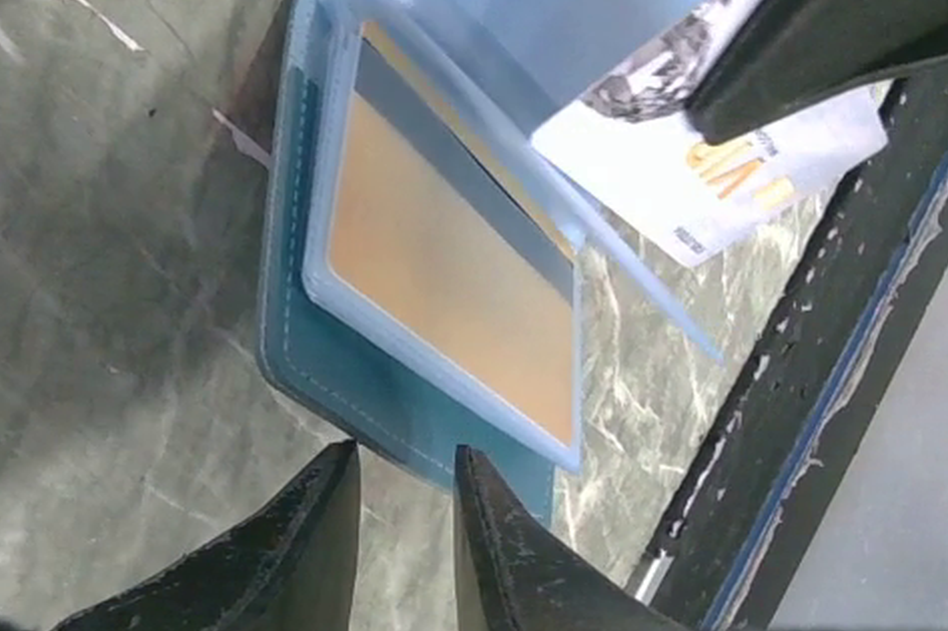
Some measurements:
Tap the white printed card at x=716, y=159 on its side nearest the orange card at x=445, y=249. Does it scoot left or right as the camera sees it? -> right
In a left-right flipped copy of this picture, which side would the orange card at x=445, y=249 be on relative to the white printed card at x=716, y=159, left or right? -> right
